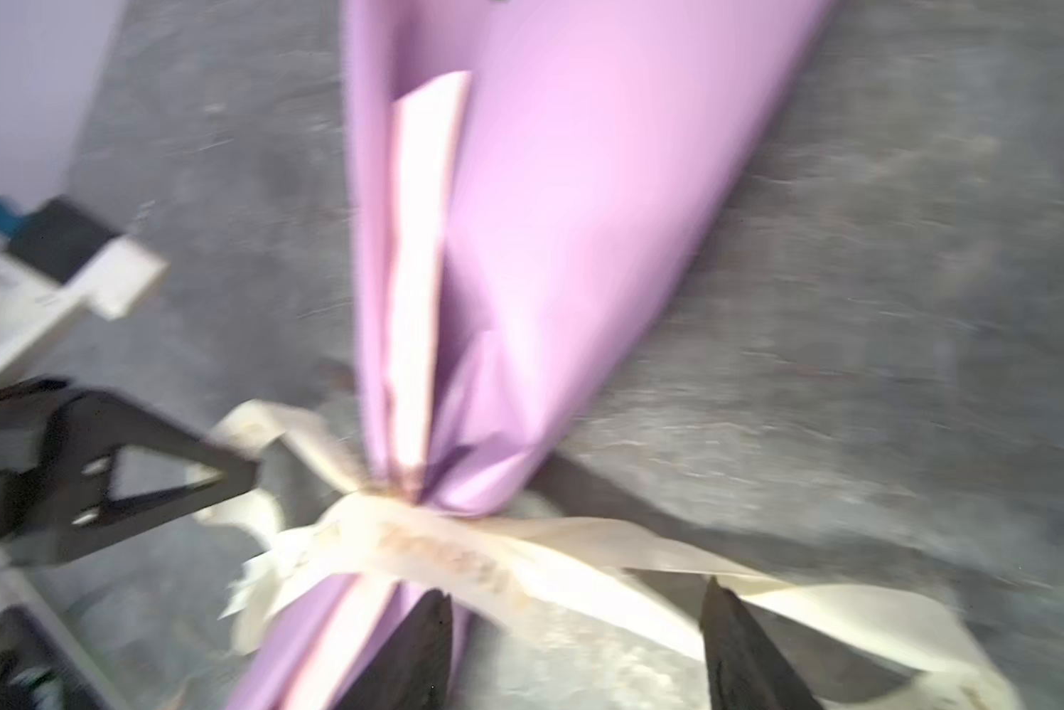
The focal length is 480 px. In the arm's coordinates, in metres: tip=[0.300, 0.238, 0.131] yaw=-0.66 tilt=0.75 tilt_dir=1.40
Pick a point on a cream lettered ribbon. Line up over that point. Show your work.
Cream lettered ribbon: at (625, 560)
Spot straight below the gripper: (684, 522)
Gap right in the picture ≈ -0.021 m
Gap up in the picture ≈ -0.012 m
Picture right, in the arm's axes = (cos(yaw), sin(yaw)) = (cos(-0.66), sin(-0.66)) = (0.790, -0.613)
Picture up, in the arm's axes = (-sin(yaw), cos(yaw)) = (0.613, 0.790)
Move = gap right × picture right + gap up × picture up = -0.021 × (0.790, -0.613) + (-0.012) × (0.613, 0.790) = (-0.024, 0.003) m
New position = tip + move = (0.300, 0.238) + (-0.024, 0.003) = (0.276, 0.241) m
Length of the move = √((-0.024)² + 0.003²) = 0.024 m
Lined up before the move (within 0.02 m)? 0.024 ≥ 0.02, so no
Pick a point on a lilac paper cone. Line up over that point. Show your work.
Lilac paper cone: at (589, 190)
Spot straight below the gripper: (684, 522)
Gap right in the picture ≈ -0.009 m
Gap up in the picture ≈ 0.103 m
Picture right, in the arm's axes = (cos(yaw), sin(yaw)) = (cos(-0.66), sin(-0.66)) = (0.790, -0.613)
Picture up, in the arm's axes = (-sin(yaw), cos(yaw)) = (0.613, 0.790)
Move = gap right × picture right + gap up × picture up = -0.009 × (0.790, -0.613) + 0.103 × (0.613, 0.790) = (0.056, 0.087) m
New position = tip + move = (0.300, 0.238) + (0.056, 0.087) = (0.356, 0.325) m
Length of the move = √(0.056² + 0.087²) = 0.103 m
Lined up before the move (within 0.02 m)? 0.103 ≥ 0.02, so no
